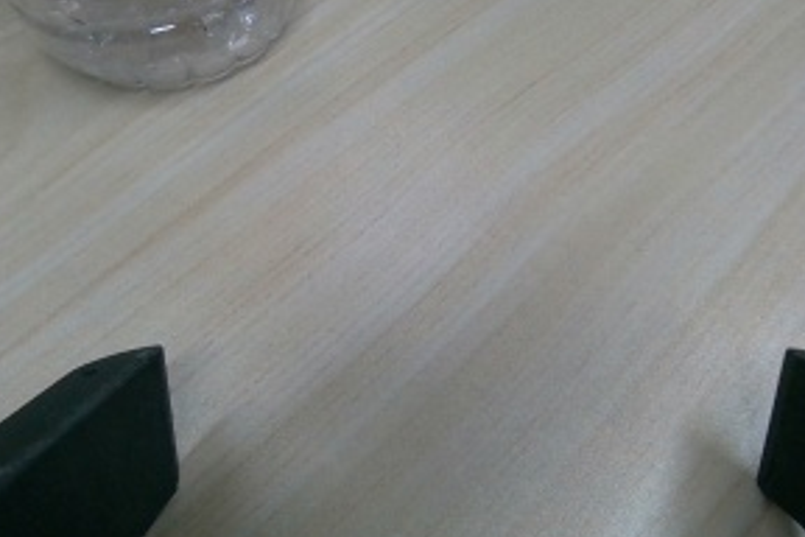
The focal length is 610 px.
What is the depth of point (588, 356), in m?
0.106
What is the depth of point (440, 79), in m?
0.137
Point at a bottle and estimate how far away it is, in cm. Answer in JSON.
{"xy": [143, 40], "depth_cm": 12.1}
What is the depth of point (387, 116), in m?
0.132
